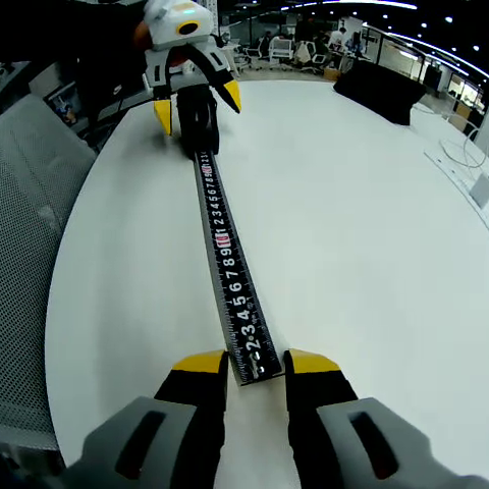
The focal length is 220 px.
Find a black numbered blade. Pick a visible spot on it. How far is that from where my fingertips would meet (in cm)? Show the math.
Where the fingertips would meet: pixel (255, 349), depth ≈ 12.5 cm
Black numbered blade: pixel (252, 348), depth ≈ 11.6 cm
Ahead = object depth − fingertip depth = 11.6 − 12.5 = -0.9 cm
Right of the fingertips ≈ -0.2 cm
Down from the fingertips ≈ -0.5 cm
Total distance = √(ahead² + right² + down²) = √((-0.9)² + (-0.2)² + (-0.5)²) = 1.0 cm
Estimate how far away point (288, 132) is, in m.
0.28
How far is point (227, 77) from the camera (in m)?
0.21
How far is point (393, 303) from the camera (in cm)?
13.9
